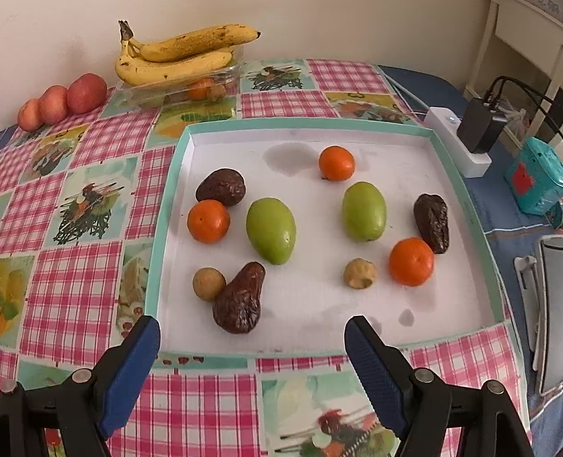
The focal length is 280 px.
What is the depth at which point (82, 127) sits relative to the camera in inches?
13.64

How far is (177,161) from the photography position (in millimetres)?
254

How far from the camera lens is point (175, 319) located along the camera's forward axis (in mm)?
197

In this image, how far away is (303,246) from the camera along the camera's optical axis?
0.762 ft

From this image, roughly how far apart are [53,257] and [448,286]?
15.60 inches

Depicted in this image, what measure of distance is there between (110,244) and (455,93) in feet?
2.10

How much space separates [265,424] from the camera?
159 millimetres

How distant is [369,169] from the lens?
0.28 meters

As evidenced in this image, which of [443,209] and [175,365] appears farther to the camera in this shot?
[443,209]

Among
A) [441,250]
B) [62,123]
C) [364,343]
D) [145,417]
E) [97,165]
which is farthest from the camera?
[62,123]

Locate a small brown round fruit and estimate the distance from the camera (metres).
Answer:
[209,283], 0.191 metres

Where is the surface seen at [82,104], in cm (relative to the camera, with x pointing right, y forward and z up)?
(-33.5, 35.5, 22.5)

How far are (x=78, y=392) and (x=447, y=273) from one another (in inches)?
10.69

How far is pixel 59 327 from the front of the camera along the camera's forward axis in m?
0.18

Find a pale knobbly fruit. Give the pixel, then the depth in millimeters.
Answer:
(360,273), 200 millimeters

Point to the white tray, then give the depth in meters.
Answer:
(471, 224), 0.230 meters

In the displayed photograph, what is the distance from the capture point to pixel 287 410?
165 millimetres

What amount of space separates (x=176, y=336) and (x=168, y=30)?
0.49 metres

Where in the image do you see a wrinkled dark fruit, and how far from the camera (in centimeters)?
(221, 187), 22.9 centimeters

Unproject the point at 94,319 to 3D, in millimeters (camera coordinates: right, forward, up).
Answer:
(-162, 193, -79)

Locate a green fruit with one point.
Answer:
(271,231)
